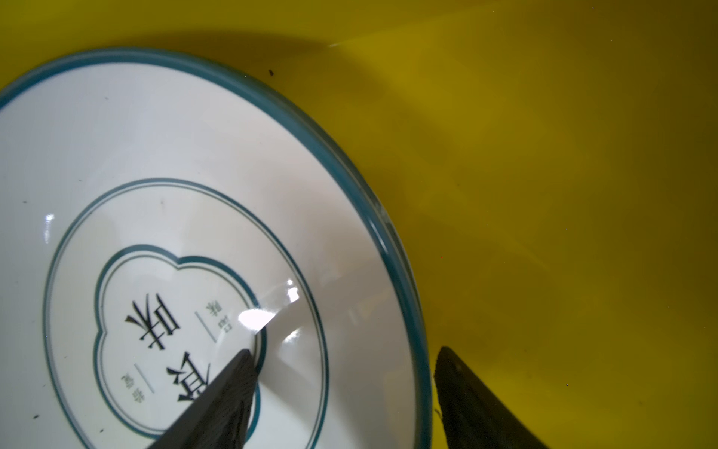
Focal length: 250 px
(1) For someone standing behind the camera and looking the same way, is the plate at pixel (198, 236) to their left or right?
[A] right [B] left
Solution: B
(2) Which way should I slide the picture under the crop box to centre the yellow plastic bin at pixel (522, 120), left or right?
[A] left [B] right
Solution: A
